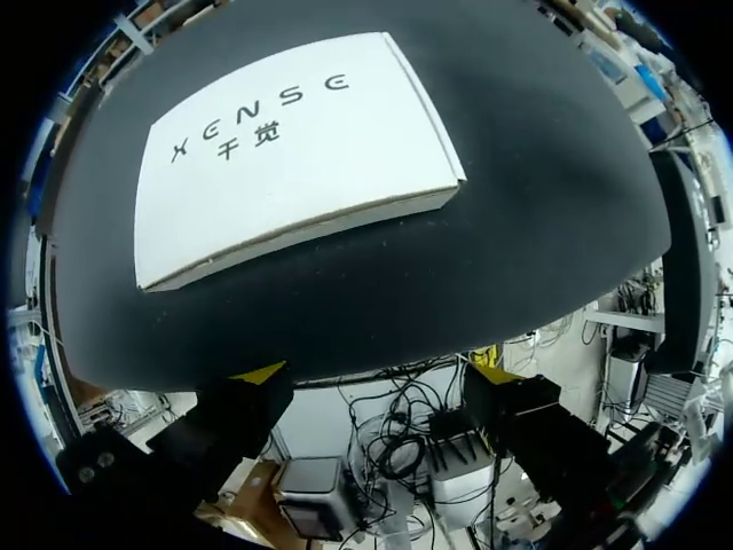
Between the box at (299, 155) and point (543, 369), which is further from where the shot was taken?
Point (543, 369) is the farther one.
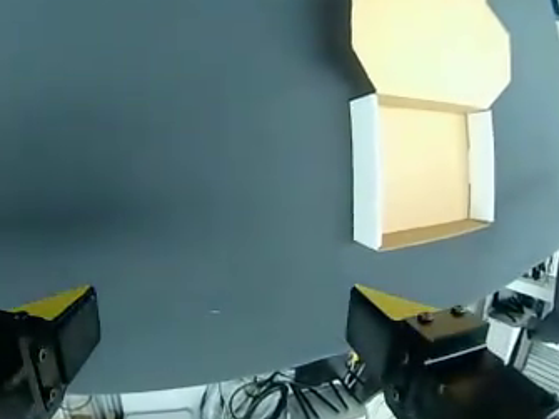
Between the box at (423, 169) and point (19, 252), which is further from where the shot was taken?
The box at (423, 169) is the farther one.
